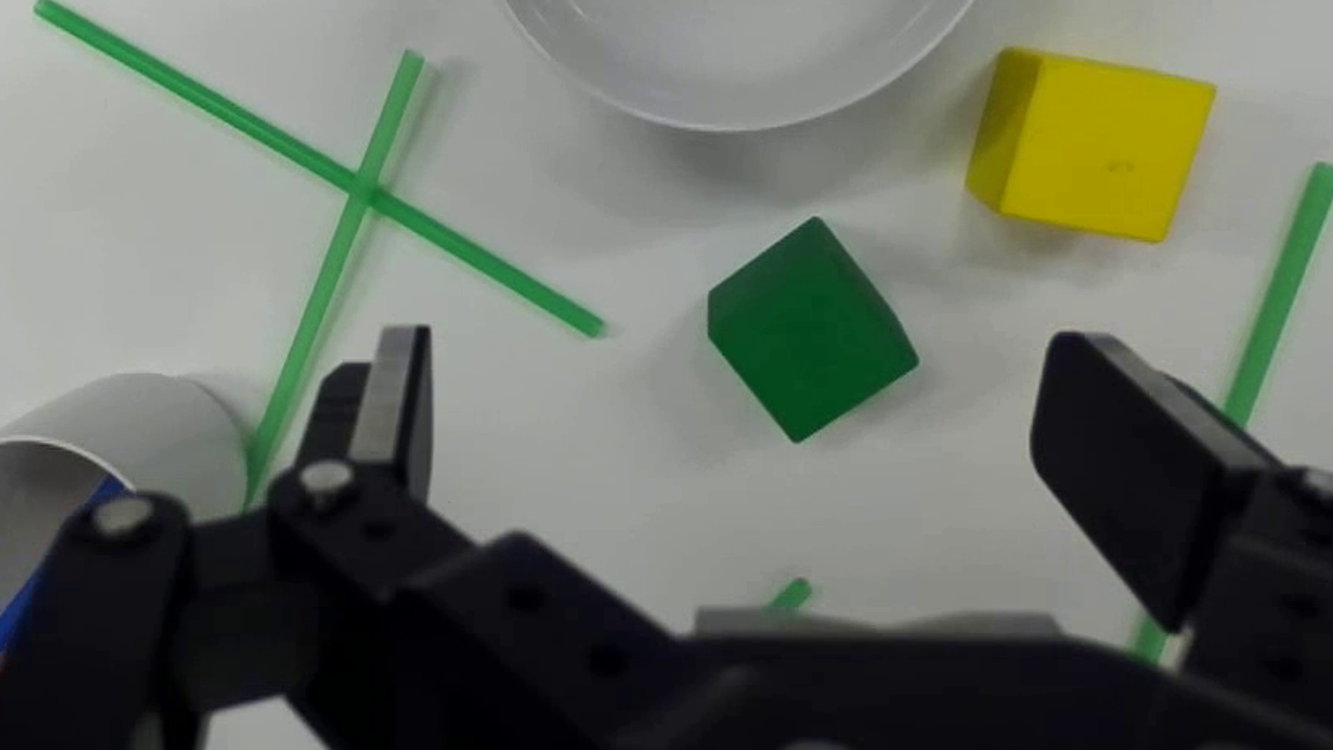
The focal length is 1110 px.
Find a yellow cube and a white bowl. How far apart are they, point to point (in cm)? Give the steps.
Yellow cube: at (1103, 148), depth ≈ 33.2 cm
White bowl: at (609, 70), depth ≈ 34.1 cm
Offset across the image ≈ 14.9 cm
Depth offset = 34.1 - 33.2 = 0.9 cm
Total distance = sqrt(offset across the image^2 + depth offset^2) = sqrt(14.9^2 + 0.9^2) = 14.9 cm
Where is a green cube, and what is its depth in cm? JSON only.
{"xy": [809, 330], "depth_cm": 36.2}
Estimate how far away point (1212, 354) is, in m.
0.390
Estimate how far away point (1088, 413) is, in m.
0.153
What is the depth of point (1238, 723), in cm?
7.4
